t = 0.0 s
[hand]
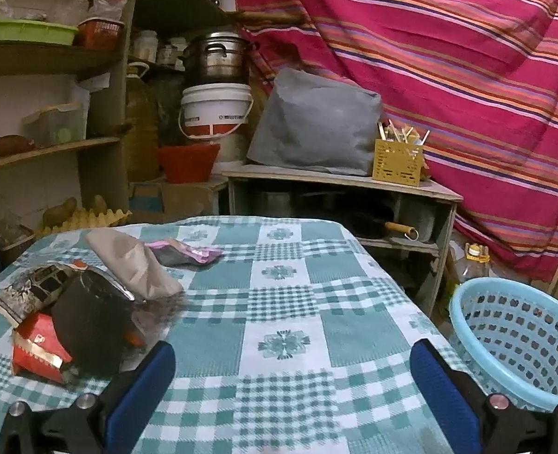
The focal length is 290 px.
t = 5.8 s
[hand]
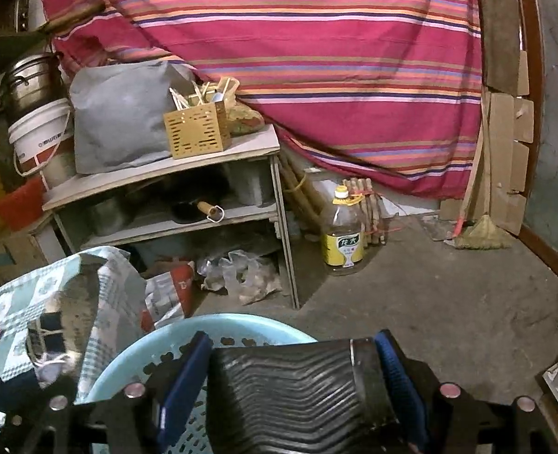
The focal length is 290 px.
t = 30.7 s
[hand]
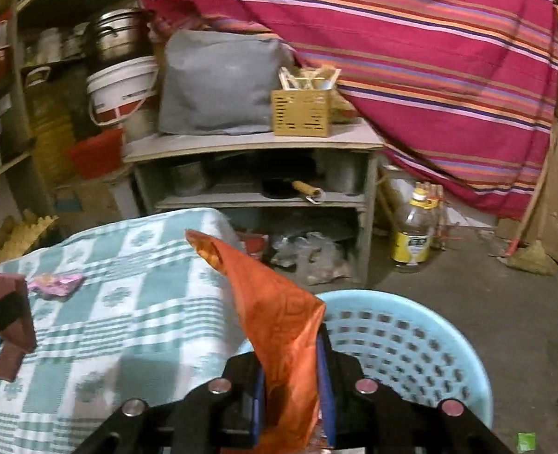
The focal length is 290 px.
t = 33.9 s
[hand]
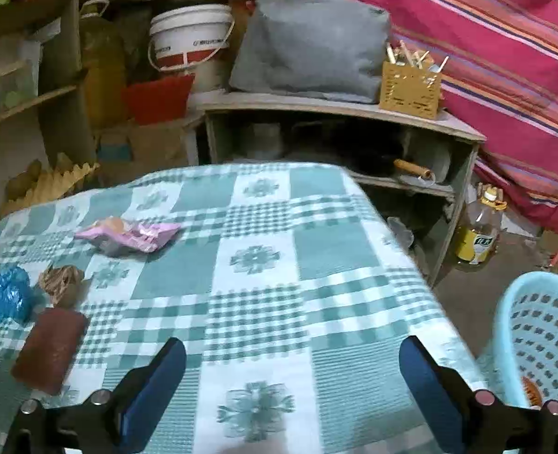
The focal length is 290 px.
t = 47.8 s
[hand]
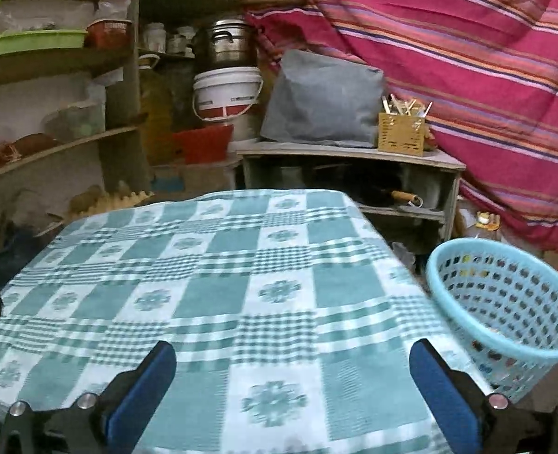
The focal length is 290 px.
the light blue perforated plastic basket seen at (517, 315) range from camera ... 13.2 in
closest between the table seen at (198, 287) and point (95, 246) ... the table seen at (198, 287)
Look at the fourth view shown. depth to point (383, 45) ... 24.6 in
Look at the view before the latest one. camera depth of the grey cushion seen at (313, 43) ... 26.0 in
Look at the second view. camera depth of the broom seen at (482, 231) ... 43.0 in
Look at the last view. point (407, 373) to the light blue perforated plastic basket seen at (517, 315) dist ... 12.7 in
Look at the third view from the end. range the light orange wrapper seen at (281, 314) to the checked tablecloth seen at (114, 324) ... 12.7 in
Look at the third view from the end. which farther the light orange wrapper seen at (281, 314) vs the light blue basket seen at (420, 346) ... the light blue basket
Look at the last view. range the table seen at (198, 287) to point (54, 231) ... 24.6 in
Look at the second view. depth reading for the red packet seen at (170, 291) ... 37.2 in
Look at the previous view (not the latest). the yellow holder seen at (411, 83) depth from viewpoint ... 23.9 in
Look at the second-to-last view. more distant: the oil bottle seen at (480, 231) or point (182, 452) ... the oil bottle seen at (480, 231)
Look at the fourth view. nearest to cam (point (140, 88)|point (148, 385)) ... point (148, 385)
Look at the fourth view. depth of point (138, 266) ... 10.9 in
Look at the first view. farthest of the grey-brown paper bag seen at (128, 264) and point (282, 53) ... point (282, 53)
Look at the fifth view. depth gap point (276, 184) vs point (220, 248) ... 26.1 in
